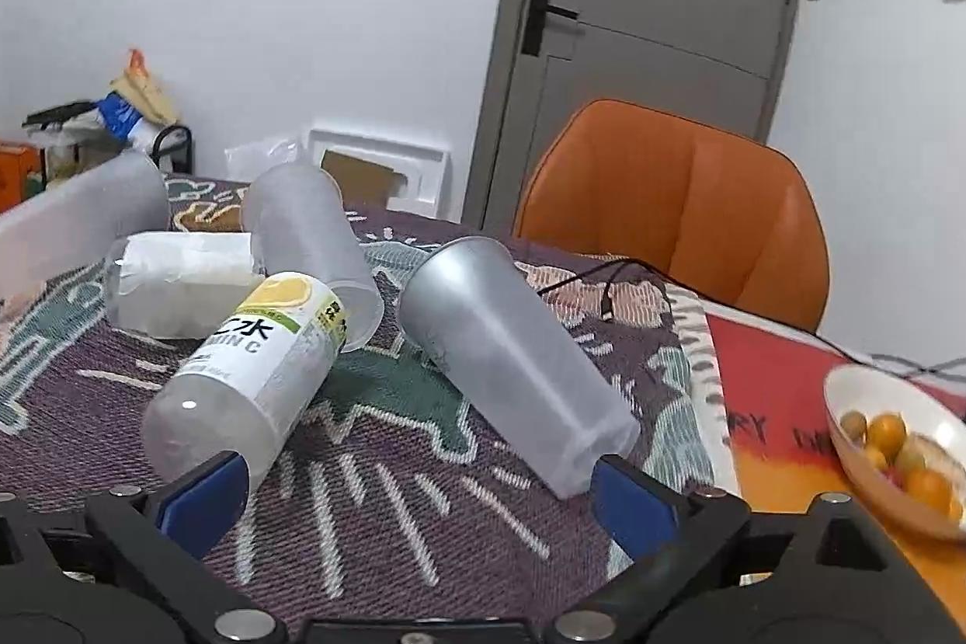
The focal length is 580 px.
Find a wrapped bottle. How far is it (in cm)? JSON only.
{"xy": [183, 280], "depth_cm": 32.2}
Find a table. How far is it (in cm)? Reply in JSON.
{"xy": [400, 506], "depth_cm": 26.5}
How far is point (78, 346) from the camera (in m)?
0.330
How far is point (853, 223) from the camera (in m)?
0.943
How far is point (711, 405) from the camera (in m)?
0.353
